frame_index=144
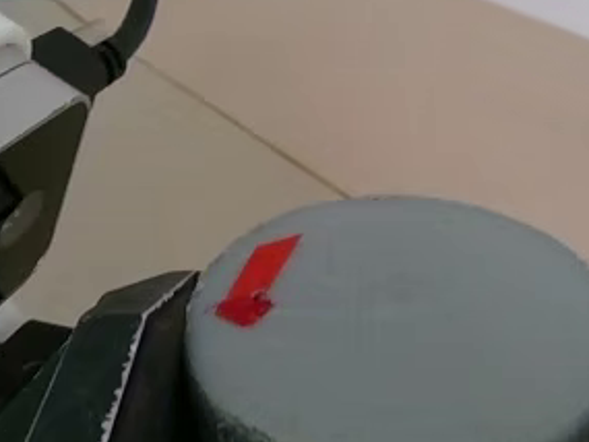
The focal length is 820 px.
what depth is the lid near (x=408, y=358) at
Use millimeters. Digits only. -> 80
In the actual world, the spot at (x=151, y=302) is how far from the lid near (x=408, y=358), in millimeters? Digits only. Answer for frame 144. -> 28
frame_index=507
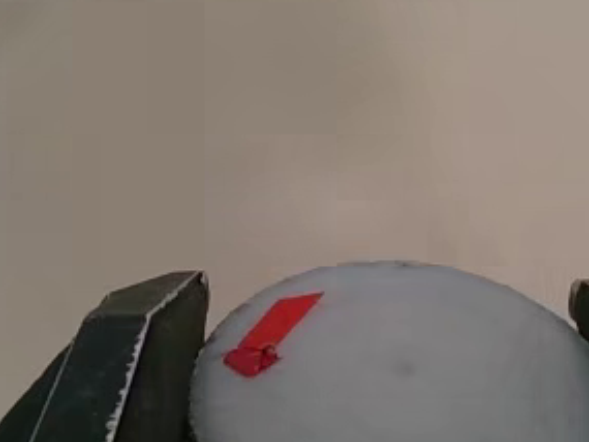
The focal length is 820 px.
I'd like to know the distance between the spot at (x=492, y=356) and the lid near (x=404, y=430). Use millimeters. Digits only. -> 15
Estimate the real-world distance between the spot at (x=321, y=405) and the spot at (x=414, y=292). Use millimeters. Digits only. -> 21
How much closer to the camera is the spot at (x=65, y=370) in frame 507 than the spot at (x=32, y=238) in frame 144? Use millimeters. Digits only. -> 62
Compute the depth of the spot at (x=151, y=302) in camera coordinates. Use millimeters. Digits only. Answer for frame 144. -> 89
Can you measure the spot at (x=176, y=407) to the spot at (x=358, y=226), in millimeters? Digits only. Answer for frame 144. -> 32
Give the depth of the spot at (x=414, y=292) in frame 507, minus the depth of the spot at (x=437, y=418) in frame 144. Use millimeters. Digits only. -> 21
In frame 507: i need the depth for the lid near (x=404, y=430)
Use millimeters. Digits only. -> 78
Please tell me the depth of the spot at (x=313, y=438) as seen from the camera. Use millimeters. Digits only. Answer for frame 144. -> 72
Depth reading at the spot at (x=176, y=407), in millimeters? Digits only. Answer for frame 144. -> 84
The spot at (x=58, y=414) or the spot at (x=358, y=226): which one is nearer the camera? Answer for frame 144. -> spot at (x=58, y=414)
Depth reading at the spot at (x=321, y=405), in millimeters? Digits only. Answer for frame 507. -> 81
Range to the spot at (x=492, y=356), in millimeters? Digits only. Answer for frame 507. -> 87
